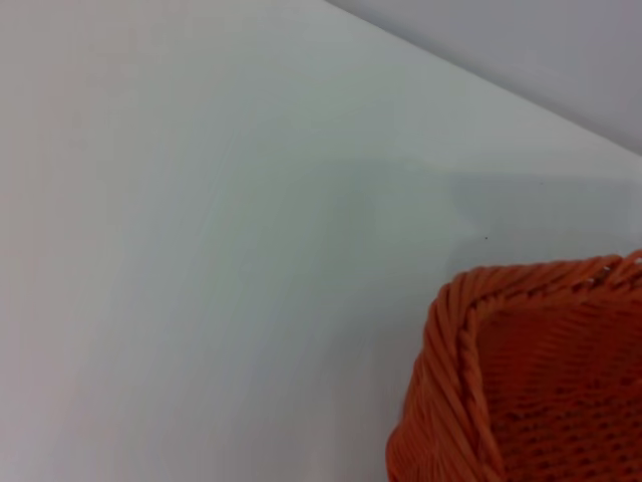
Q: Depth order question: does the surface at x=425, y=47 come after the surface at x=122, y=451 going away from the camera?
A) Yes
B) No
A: A) Yes
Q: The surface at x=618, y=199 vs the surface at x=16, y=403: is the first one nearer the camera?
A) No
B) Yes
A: A) No
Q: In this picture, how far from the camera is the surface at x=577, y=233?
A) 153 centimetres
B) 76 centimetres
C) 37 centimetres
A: C) 37 centimetres
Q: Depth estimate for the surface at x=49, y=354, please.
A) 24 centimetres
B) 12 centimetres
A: A) 24 centimetres
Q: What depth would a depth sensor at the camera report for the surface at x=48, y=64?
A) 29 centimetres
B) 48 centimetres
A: A) 29 centimetres
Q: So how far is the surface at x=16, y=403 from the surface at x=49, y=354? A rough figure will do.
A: 2 centimetres
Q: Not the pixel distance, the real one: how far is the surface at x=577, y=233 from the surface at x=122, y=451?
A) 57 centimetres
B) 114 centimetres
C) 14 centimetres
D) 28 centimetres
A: D) 28 centimetres
